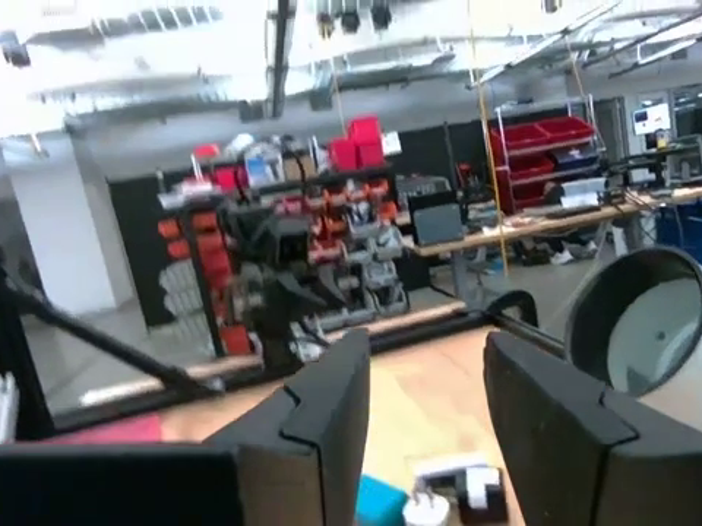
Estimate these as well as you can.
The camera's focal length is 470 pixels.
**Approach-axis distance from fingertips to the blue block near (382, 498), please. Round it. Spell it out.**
eighteen centimetres

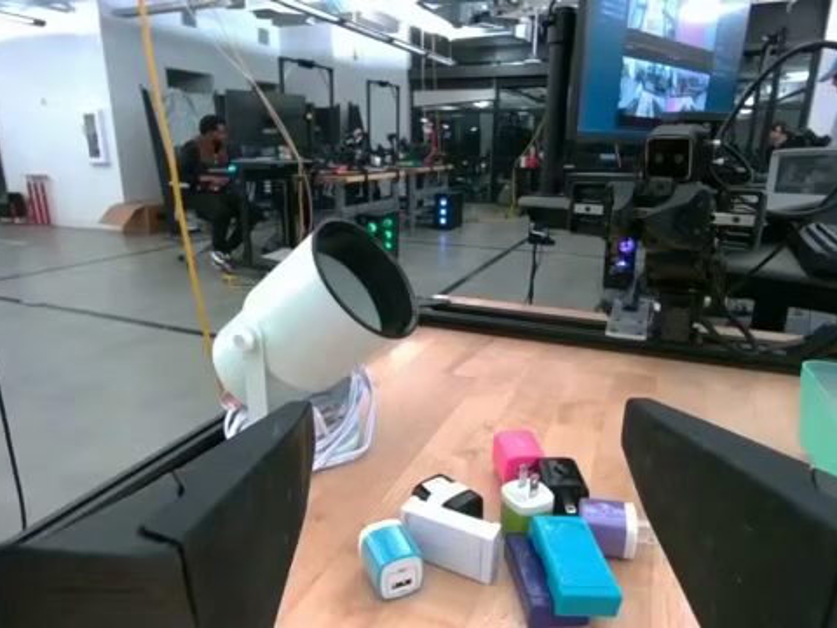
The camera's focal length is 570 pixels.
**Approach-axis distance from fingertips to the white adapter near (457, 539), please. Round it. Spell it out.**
eighteen centimetres

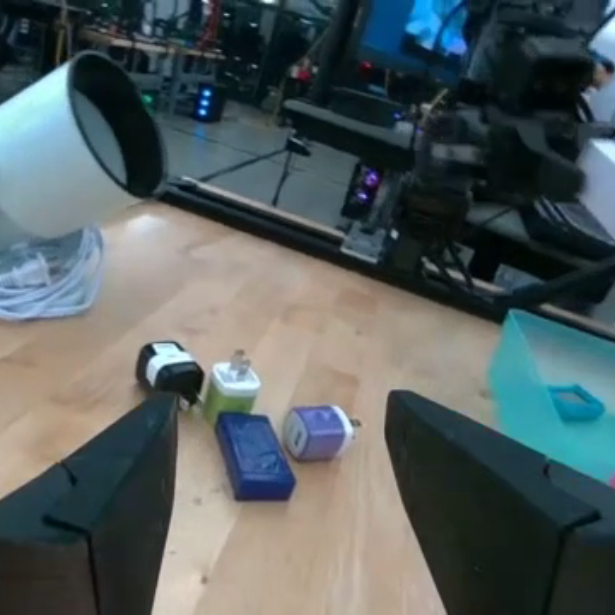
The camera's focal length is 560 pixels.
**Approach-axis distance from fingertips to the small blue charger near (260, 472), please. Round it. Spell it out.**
seventeen centimetres

